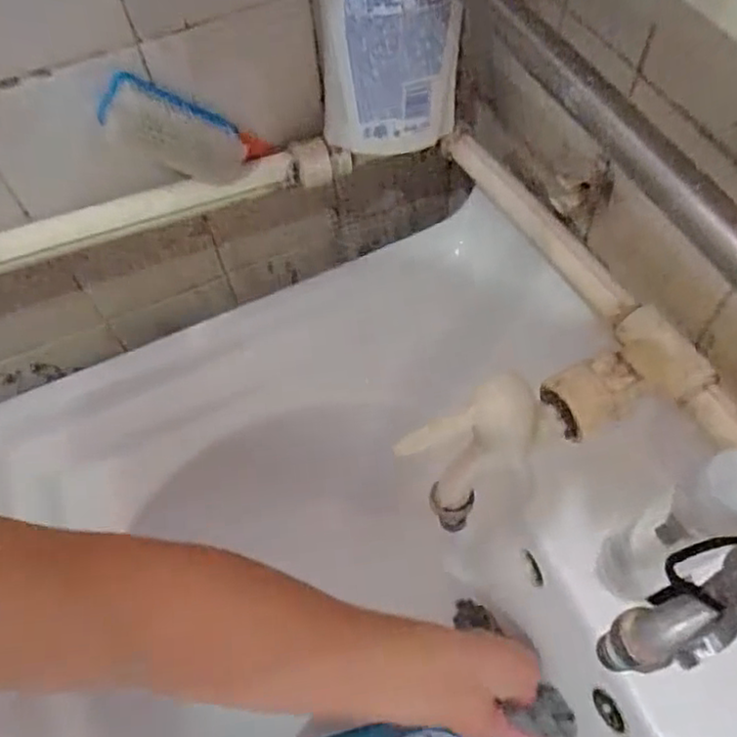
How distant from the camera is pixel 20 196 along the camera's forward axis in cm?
42.6

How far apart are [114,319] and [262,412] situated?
0.166 m

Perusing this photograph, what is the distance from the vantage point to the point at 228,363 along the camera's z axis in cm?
49.9

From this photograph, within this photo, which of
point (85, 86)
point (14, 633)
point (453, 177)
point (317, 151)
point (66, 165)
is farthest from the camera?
point (453, 177)

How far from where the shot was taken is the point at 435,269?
509 millimetres

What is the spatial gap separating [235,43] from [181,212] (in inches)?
4.44

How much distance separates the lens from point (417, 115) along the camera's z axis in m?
0.440

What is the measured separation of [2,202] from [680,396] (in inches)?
16.82

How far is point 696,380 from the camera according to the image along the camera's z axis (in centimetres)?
34.6

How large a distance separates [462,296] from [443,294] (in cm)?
1.5

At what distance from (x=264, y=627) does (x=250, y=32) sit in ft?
1.129

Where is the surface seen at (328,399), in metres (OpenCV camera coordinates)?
(-0.030, 0.024, 0.505)

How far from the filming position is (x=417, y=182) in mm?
599

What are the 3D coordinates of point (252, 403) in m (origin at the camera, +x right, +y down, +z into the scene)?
(-0.088, 0.026, 0.501)

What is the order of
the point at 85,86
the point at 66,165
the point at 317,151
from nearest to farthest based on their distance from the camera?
the point at 85,86, the point at 66,165, the point at 317,151

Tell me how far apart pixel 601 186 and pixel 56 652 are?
1.287 feet

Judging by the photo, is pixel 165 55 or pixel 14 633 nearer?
pixel 14 633

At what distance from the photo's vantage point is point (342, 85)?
42.1 centimetres

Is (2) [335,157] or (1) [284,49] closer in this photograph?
(1) [284,49]

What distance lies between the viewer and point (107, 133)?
404mm

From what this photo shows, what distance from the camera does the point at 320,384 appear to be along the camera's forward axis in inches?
19.94

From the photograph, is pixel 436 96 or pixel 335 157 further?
pixel 335 157

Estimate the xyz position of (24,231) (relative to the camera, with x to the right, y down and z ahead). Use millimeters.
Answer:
(-222, -89, 426)
